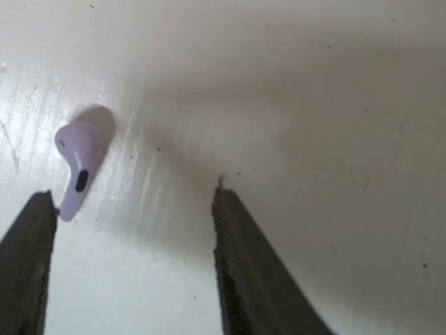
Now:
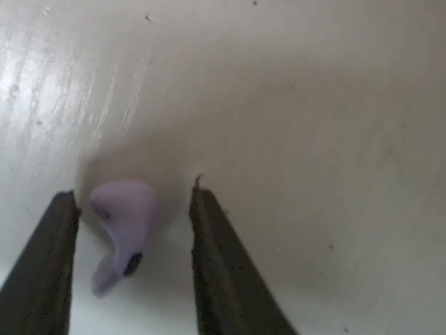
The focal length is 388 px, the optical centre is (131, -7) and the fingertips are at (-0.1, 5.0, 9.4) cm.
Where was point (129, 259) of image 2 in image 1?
[78, 175]
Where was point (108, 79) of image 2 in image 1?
[68, 51]
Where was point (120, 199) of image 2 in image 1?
[72, 133]
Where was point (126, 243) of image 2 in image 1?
[77, 163]
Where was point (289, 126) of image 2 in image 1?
[196, 77]
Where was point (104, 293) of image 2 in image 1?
[72, 218]
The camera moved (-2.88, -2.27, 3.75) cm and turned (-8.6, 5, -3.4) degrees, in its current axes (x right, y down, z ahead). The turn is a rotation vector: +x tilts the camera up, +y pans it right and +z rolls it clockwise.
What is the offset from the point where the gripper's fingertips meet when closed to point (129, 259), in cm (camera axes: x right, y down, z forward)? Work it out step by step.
Match in image 1: (78, 175)
Lens distortion: small
With the camera's turn undone = (78, 175) rotated by (8.6, -5, 3.4) degrees = (38, 106)
Disparity in y = 106 - 259 = -153 px
Pixels from centre = 106 - (-7) = 113 px
Depth = (focal length * move down - pixels from centre * move ahead) / disparity = (388 * (-2.27) - 113 * 3.75) / (-153) = (-880.76 - 423.75) / (-153) = -1304.51 / (-153) = 8.5 cm
Right of the camera ≈ -0.1 cm
Down from the camera ≈ 5.5 cm
Offset = (right, down, depth) - fingertips = (-0.1, 5.5, 8.5) - (-0.1, 5.0, 9.4) = (0.0, 0.5, -0.9) cm
Between the fingers? yes
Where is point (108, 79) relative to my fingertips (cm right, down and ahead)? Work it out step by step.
Match in image 1: (68, 51)
Lens distortion: small
With the camera's turn undone = (68, 51) rotated by (8.6, -5, 3.4) degrees = (32, -12)
Disparity in y = -12 - 79 = -91 px
Pixels from centre = -12 - (-7) = -5 px
Depth = (focal length * move down - pixels from centre * move ahead) / disparity = (388 * (-2.27) - (-5) * 3.75) / (-91) = (-880.76 - (-18.75)) / (-91) = -862.01 / (-91) = 9.5 cm
Right of the camera = (x - centre x) * depth / focal length = (108 - 131) * 9.5 / 388 = -0.6 cm
Down from the camera = (y - centre y) * depth / focal length = (79 - (-7)) * 9.5 / 388 = 2.1 cm
Offset = (right, down, depth) - fingertips = (-0.6, 2.1, 9.5) - (-0.1, 5.0, 9.4) = (-0.5, -2.9, 0.1) cm
Between the fingers? no
